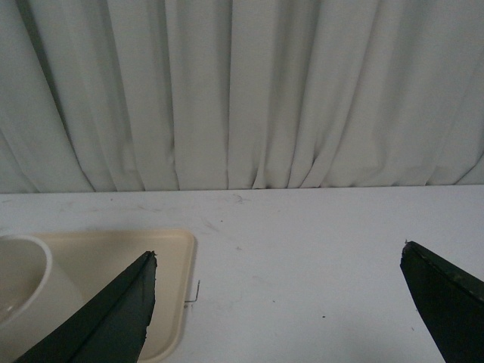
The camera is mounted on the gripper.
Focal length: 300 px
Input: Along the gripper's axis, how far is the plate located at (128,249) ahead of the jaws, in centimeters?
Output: 28.6 cm
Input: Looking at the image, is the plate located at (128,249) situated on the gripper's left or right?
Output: left
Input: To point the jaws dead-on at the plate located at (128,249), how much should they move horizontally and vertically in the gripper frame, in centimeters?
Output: 19.1 cm to the left, 25.9 cm down
